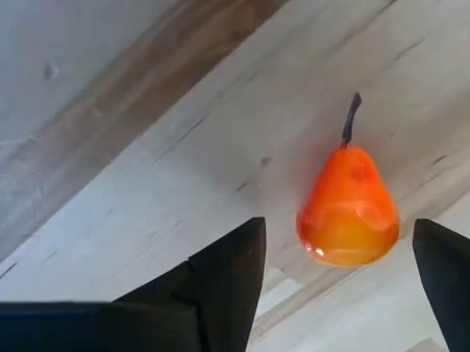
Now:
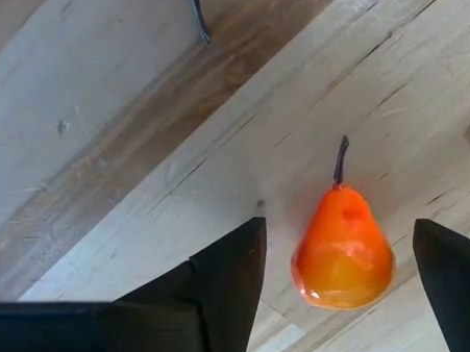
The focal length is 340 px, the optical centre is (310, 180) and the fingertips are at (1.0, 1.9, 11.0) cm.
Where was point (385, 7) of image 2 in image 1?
out of view
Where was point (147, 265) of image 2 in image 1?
[144, 222]
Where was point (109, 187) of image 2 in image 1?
[105, 141]
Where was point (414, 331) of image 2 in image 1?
[404, 284]
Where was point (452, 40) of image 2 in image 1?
out of view
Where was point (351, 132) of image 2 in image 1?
[363, 89]
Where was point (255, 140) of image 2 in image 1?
[263, 94]
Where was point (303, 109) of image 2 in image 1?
[316, 62]
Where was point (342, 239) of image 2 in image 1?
[349, 199]
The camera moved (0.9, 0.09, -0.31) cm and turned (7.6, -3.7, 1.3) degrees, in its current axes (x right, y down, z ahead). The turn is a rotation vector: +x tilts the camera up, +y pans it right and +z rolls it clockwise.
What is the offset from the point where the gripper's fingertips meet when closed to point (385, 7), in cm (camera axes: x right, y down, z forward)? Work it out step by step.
Match in image 1: out of view, so can't triangulate
Estimated depth ≈ 9.1 cm
Right of the camera = (x - centre x) · depth / focal length = (385 - 310) · 9.1 / 340 = 2.0 cm
Down from the camera = (y - centre y) · depth / focal length = (7 - 180) · 9.1 / 340 = -4.6 cm
Offset = (right, down, depth) - fingertips = (2.0, -4.6, 9.1) - (1.0, 1.9, 11.0) = (1.0, -6.5, -1.9) cm
Between the fingers? no
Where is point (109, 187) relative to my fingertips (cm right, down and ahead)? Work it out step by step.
Match in image 1: (105, 141)
Lens distortion: small
Without the rotation = (105, 141) rotated by (-7.6, 3.7, -1.3) degrees = (135, 191)
Disparity in x = 135 - 109 = 26 px
Pixels from centre = 135 - 310 = -175 px
Depth = (focal length · move right - pixels from centre · move ahead) / disparity = (340 · 0.9 - (-175) · (-0.31)) / 26 = (306 - 54.25) / 26 = 251.75 / 26 = 9.7 cm
Right of the camera = (x - centre x) · depth / focal length = (109 - 310) · 9.7 / 340 = -5.7 cm
Down from the camera = (y - centre y) · depth / focal length = (187 - 180) · 9.7 / 340 = 0.2 cm
Offset = (right, down, depth) - fingertips = (-5.7, 0.2, 9.7) - (1.0, 1.9, 11.0) = (-6.7, -1.7, -1.3) cm
Between the fingers? no
